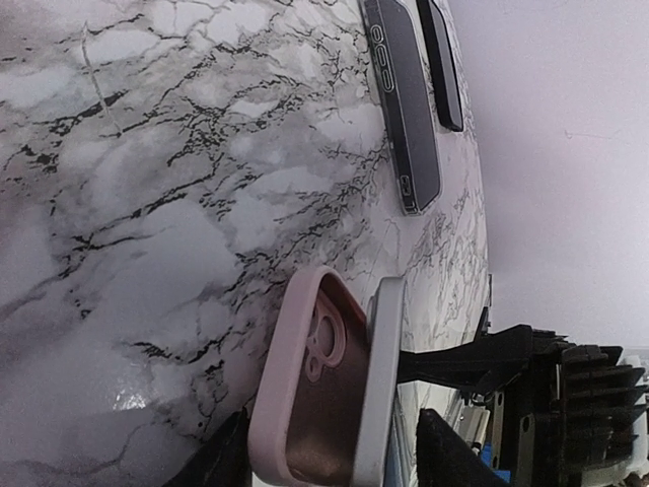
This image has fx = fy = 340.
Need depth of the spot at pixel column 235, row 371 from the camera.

4 in

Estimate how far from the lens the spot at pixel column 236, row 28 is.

4 in

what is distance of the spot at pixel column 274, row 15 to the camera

4 in

